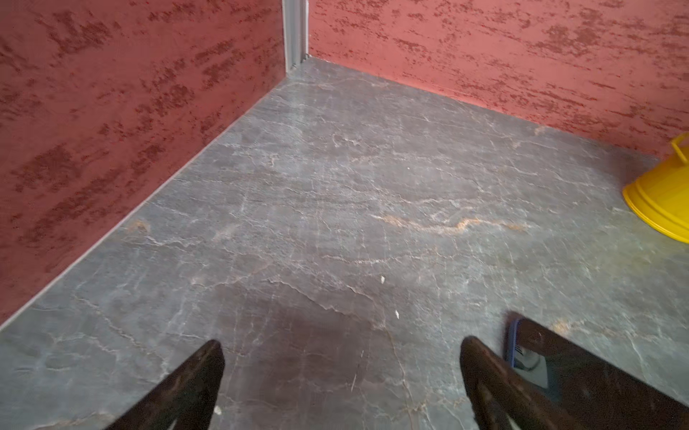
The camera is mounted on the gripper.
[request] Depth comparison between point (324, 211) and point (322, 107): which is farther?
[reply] Point (322, 107).
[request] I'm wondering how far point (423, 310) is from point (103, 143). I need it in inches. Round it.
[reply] 13 inches.
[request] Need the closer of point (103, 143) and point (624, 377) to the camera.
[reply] Point (624, 377).
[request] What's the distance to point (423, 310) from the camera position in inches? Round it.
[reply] 8 inches.
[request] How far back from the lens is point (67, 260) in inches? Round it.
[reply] 9 inches.
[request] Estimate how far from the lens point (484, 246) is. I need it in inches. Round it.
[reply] 10 inches.
